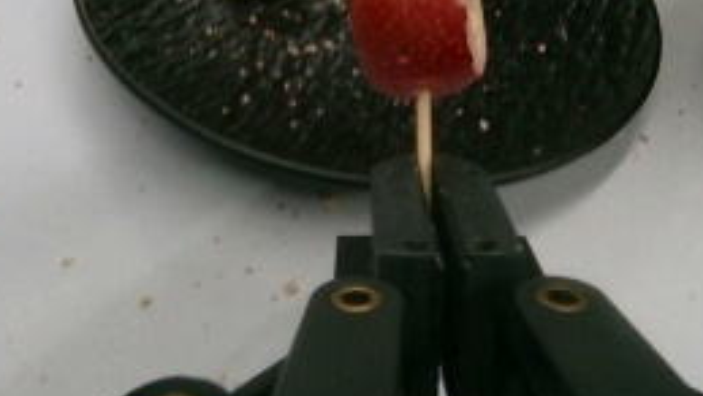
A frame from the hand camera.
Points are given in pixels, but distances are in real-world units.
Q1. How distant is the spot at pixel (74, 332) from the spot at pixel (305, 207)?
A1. It's about 0.068 metres.

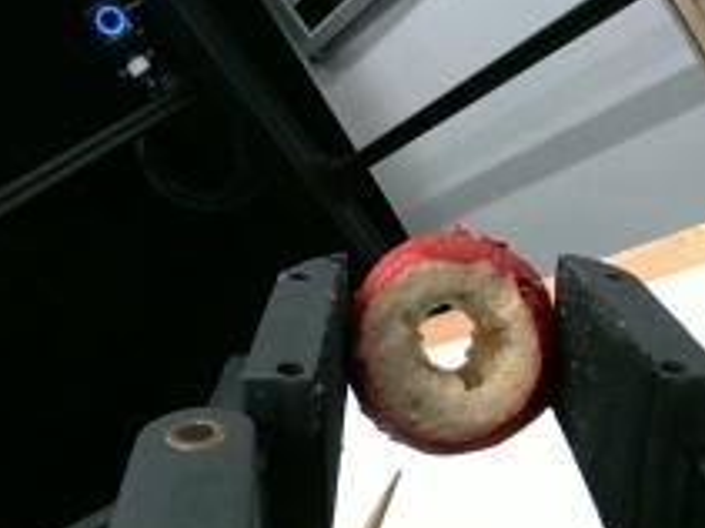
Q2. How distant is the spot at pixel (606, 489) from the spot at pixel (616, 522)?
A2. It's about 0.004 metres.

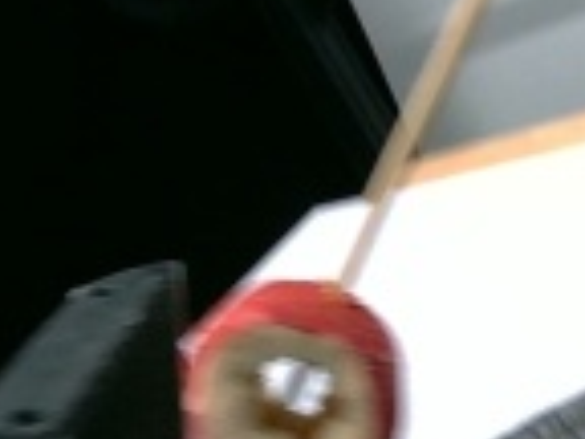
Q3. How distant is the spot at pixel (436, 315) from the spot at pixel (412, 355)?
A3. It's about 0.028 metres.

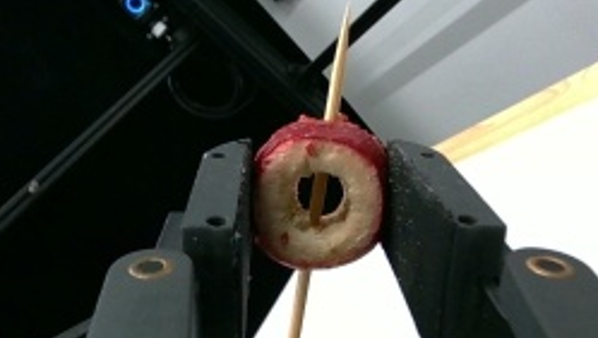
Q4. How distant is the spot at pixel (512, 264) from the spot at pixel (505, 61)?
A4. It's about 1.565 metres.

